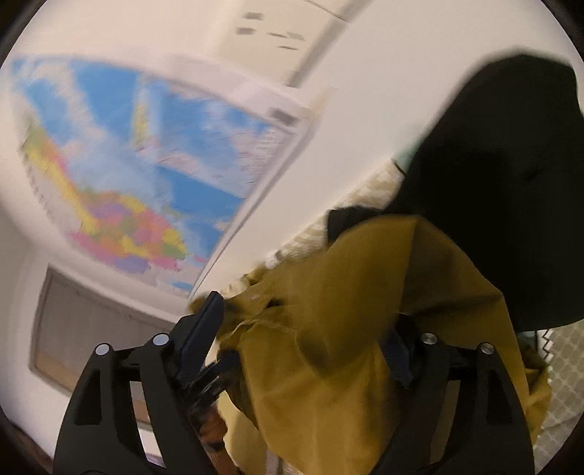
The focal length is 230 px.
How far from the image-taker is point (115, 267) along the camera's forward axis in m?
0.689

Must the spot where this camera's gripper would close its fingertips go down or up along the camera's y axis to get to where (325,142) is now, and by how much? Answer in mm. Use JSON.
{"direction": "up", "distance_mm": 147}

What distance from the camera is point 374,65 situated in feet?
0.501

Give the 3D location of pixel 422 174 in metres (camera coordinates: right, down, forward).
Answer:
(0.136, -0.066, 0.197)

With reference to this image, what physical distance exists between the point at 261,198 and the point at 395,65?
256mm

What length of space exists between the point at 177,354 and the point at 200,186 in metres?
0.289

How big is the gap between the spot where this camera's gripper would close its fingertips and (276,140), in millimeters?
190

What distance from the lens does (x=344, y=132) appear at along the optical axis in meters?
0.226

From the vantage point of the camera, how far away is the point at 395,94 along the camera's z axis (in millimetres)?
174

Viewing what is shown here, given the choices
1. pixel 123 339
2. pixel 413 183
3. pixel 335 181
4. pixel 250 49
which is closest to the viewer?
pixel 250 49

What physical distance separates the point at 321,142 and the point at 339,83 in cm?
7.8

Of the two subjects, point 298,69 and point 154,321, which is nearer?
point 298,69

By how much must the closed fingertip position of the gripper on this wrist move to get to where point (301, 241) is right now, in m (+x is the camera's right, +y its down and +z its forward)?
(0.017, -0.030, 0.269)

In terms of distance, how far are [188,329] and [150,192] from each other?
0.335 metres

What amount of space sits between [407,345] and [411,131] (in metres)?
0.231

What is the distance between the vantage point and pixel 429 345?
66 millimetres

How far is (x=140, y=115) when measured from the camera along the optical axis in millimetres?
202

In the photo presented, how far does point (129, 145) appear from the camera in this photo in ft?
0.787

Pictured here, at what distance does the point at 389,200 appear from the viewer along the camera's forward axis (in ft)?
0.838

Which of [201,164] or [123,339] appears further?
[123,339]

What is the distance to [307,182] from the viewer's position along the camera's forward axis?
298mm

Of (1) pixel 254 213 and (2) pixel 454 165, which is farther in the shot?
(1) pixel 254 213

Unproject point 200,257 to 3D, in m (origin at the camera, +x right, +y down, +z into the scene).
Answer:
(-0.226, 0.050, 0.524)

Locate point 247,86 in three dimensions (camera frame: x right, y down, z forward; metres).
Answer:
(-0.044, -0.152, 0.185)

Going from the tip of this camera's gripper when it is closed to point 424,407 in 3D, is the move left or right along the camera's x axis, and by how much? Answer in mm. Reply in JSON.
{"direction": "right", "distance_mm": 37}

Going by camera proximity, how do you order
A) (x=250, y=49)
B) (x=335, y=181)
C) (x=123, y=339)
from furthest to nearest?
(x=123, y=339) > (x=335, y=181) > (x=250, y=49)

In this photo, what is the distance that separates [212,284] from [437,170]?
0.676m
